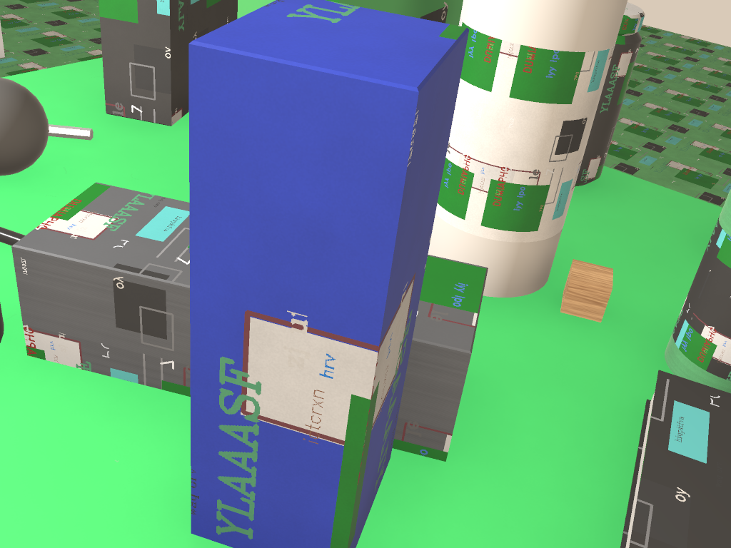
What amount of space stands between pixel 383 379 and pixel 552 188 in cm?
22.7

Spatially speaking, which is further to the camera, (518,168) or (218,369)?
(518,168)

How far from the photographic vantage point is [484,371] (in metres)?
0.419

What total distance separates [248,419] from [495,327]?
0.731ft

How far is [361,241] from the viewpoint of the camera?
0.719 ft

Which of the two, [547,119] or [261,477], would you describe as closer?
[261,477]

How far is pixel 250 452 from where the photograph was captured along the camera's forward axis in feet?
0.902

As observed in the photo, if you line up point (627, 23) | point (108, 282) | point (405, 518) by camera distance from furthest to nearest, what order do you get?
point (627, 23), point (108, 282), point (405, 518)

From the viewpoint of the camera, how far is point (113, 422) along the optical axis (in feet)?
1.166

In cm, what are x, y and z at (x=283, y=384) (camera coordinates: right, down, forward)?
(-2.7, 3.6, 25.4)

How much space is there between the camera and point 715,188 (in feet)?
8.310

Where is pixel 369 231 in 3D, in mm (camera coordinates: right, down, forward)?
(1, -12, 217)

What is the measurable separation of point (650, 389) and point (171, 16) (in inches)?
17.55

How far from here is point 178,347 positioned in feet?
1.181

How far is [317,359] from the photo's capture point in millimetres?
245

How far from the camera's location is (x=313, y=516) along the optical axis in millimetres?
282

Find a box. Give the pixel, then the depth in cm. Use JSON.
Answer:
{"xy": [308, 259], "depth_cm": 22.8}

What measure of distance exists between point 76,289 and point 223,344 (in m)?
0.136
